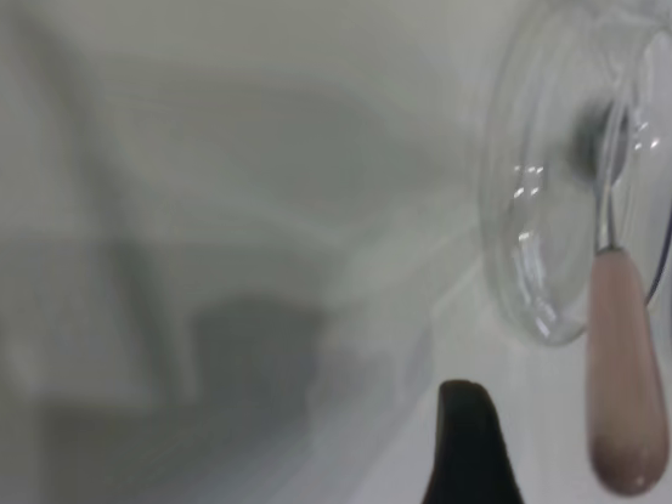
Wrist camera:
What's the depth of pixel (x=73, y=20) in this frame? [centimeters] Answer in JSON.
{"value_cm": 8.9}

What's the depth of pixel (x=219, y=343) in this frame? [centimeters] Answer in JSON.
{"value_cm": 11.4}

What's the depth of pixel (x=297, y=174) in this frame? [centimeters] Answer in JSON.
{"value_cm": 12.4}

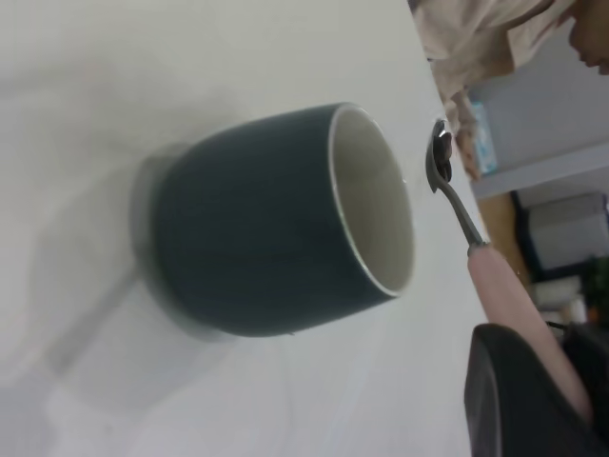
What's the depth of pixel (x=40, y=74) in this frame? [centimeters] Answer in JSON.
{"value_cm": 22.1}

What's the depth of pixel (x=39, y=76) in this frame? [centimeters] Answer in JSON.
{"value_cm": 22.0}

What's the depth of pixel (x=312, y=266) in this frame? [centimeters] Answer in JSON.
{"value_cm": 20.5}

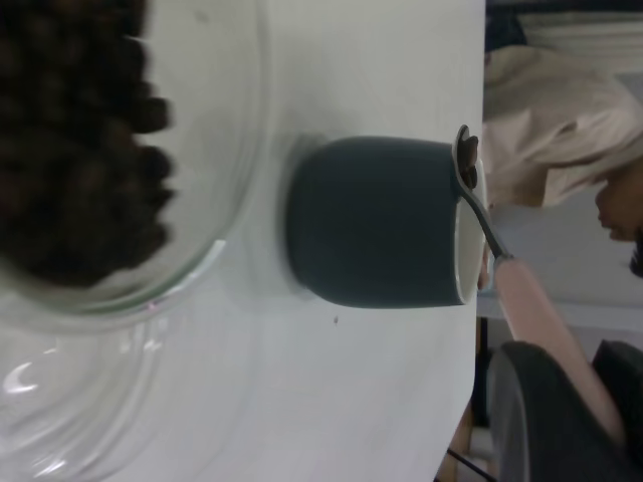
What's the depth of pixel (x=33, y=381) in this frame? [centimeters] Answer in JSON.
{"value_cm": 18.4}

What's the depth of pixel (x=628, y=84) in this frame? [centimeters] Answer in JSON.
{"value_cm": 117.2}

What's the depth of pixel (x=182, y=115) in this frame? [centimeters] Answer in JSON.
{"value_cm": 24.1}

